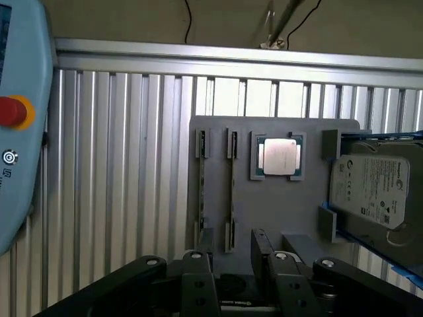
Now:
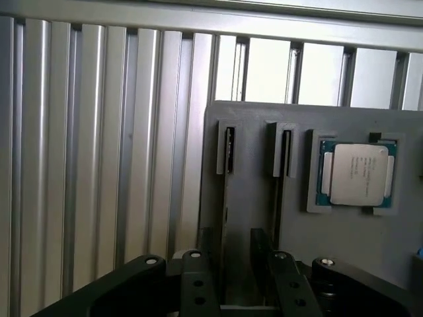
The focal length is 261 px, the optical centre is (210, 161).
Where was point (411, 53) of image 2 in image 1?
[312, 84]
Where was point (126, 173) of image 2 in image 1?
[143, 161]
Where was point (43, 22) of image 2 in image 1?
[93, 72]
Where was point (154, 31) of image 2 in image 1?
[158, 75]
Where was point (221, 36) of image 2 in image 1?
[198, 77]
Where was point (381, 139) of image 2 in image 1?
[293, 135]
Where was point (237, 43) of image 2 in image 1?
[207, 81]
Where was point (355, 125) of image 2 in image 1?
[279, 127]
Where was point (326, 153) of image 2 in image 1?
[259, 144]
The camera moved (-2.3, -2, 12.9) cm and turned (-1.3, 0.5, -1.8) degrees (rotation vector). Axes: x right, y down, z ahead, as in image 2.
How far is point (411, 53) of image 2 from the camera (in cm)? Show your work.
In image 1: (312, 84)
Lens distortion: small
Without the rotation = (312, 84) rotated by (1.3, -0.5, 1.8) degrees = (313, 81)
Disparity in x = 313 - 411 = -98 px
Pixels from centre = 313 - 210 = 103 px
Depth = (focal length * move right - pixels from centre * move ahead) / disparity = (261 * (-2.3) - 103 * 12.9) / (-98) = (-600.3 - 1328.7) / (-98) = -1929 / (-98) = 19.7 cm
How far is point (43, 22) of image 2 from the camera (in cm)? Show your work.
In image 1: (93, 72)
Lens distortion: small
Without the rotation = (93, 72) rotated by (1.3, -0.5, 1.8) degrees = (92, 61)
Disparity in x = 92 - 43 = 49 px
Pixels from centre = 92 - 210 = -118 px
Depth = (focal length * move right - pixels from centre * move ahead) / disparity = (261 * (-2.3) - (-118) * 12.9) / 49 = (-600.3 - (-1522.2)) / 49 = 921.9 / 49 = 18.8 cm
